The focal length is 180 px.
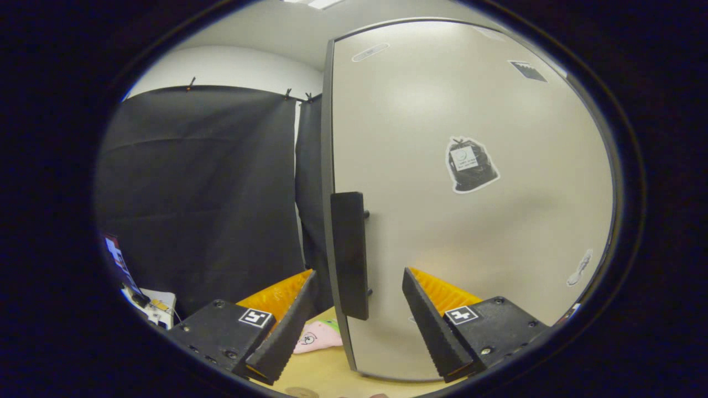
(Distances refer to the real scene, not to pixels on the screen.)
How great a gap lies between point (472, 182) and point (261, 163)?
36.49 inches

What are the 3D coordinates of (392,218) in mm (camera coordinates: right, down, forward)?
(34, 15, 155)

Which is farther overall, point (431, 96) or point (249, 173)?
point (249, 173)

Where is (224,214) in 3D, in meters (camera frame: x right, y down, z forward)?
(-0.624, 0.058, 0.674)

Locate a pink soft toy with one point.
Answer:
(318, 336)

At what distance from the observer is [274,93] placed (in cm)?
85.2

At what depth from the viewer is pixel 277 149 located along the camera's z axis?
0.89 meters

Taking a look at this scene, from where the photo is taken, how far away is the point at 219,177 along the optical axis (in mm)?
689

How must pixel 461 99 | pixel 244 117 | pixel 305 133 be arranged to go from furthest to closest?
pixel 305 133, pixel 244 117, pixel 461 99

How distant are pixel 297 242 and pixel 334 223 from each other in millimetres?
874

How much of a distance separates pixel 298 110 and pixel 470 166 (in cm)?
125.8

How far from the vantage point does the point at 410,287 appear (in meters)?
0.12

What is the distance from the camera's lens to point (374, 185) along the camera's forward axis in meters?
0.17

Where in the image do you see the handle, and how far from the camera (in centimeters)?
(349,254), 14.6 centimeters

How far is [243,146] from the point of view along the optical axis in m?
0.71

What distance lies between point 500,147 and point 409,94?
104mm

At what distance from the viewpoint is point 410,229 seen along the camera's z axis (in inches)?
5.76

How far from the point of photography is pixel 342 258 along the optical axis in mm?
151

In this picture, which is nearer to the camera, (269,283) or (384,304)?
(384,304)
